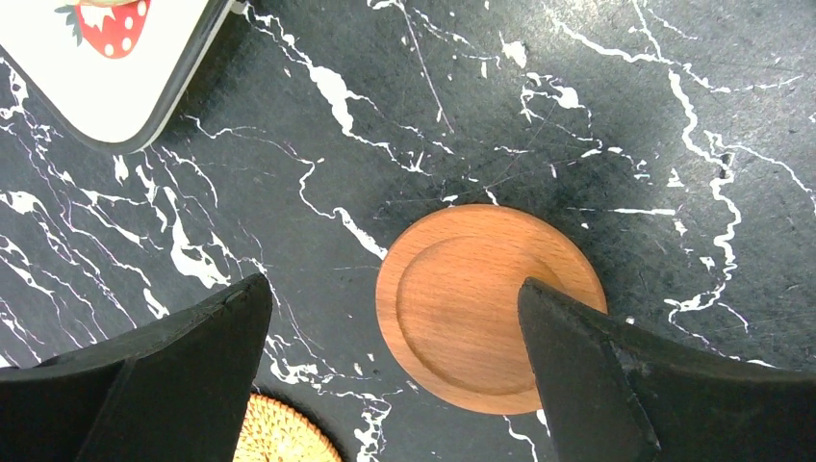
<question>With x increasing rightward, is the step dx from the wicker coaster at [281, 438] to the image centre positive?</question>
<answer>yes</answer>
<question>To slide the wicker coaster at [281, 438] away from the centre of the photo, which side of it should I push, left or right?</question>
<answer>right</answer>
